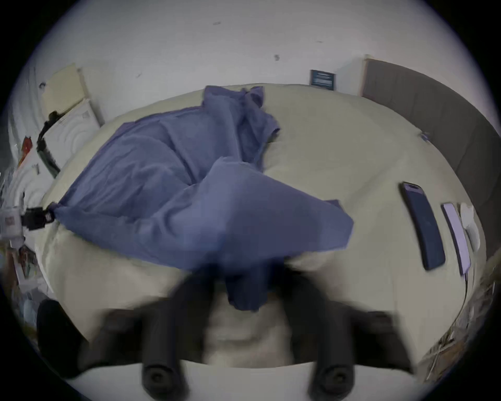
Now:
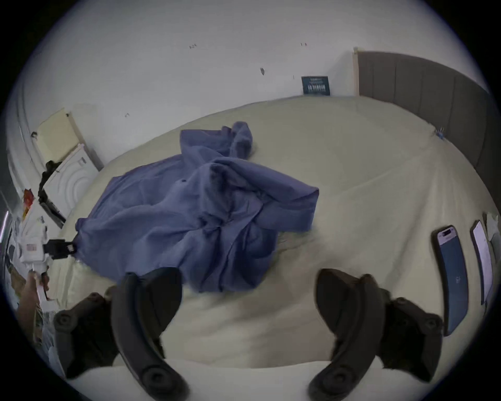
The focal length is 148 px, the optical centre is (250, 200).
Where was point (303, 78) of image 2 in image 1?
[312, 71]
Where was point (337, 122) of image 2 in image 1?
[332, 106]
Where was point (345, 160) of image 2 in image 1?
[332, 125]
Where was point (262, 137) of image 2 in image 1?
[269, 104]
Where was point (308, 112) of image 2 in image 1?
[310, 96]
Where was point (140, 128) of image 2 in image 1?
[150, 89]
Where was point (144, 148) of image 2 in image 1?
[154, 106]
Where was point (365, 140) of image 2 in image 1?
[351, 120]
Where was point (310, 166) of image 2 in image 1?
[305, 123]
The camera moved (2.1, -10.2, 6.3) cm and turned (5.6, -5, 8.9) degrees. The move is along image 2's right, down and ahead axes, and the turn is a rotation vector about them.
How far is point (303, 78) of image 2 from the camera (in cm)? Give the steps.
In image 1: (312, 71)
Lens distortion: too large to triangulate
Estimated depth ≈ 64.9 cm
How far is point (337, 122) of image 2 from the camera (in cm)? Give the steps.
In image 1: (332, 106)
Lens distortion: too large to triangulate
Estimated depth ≈ 32.2 cm
